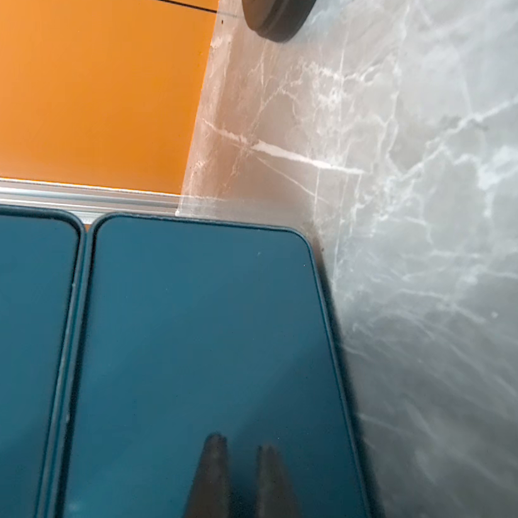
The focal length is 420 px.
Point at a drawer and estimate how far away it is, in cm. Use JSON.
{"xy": [193, 350], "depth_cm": 11.6}
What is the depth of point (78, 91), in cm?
53.6
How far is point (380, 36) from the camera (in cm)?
12.2
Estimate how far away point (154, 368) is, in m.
0.110
